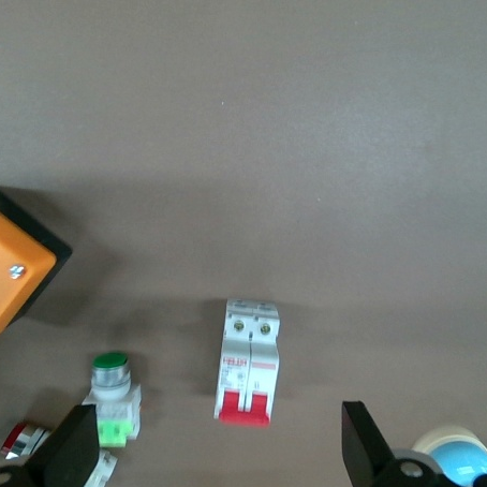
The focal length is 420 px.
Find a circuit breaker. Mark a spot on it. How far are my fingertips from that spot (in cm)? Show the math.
Where the fingertips would meet: at (219, 410), depth: about 16.4 cm
Circuit breaker: at (248, 362), depth: about 25.6 cm
Forward = object depth - fingertip depth = 25.6 - 16.4 = 9.2 cm
Right of the fingertips: about 1.2 cm
Down from the fingertips: about 0.4 cm
Total distance = sqrt(forward^2 + right^2 + down^2) = sqrt(9.2^2 + 1.2^2 + 0.4^2) = 9.3 cm
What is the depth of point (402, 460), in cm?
10.8
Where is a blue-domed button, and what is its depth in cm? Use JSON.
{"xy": [454, 456], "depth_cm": 31.9}
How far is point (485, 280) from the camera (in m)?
0.315
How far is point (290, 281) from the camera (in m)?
0.312
